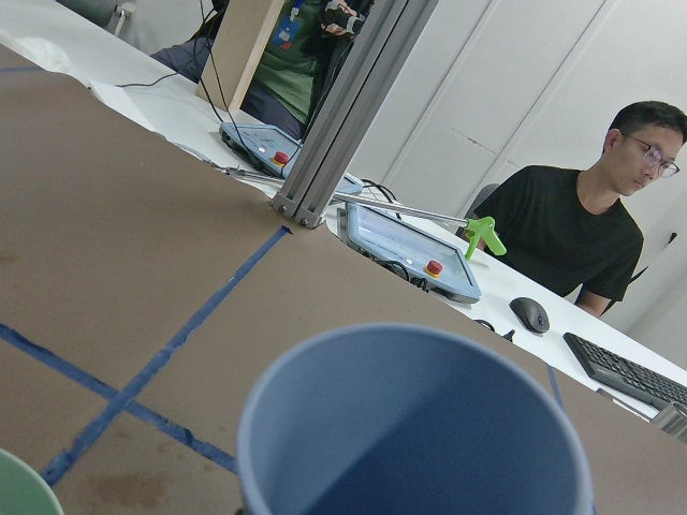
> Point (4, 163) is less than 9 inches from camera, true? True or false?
false
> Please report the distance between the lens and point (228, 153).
40.7 inches
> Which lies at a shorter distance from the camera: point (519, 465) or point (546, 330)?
point (519, 465)
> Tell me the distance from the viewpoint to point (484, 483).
6.0 inches
